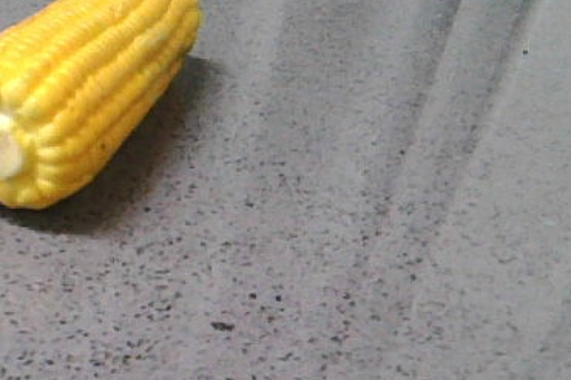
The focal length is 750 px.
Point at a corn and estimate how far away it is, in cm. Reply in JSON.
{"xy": [40, 105], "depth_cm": 20.5}
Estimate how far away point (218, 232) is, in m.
0.240
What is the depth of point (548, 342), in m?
0.220
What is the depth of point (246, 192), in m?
0.263
